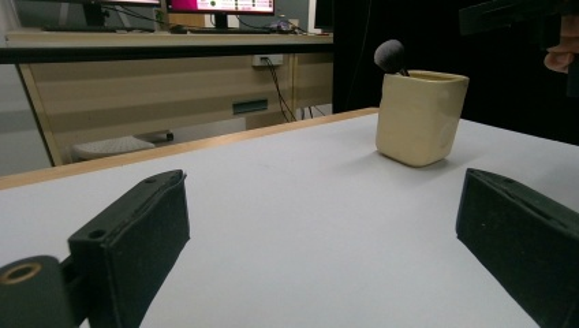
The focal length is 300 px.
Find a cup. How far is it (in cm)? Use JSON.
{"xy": [422, 96], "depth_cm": 34.0}
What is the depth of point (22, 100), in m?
1.069
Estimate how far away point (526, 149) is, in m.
0.448
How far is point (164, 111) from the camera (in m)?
1.383
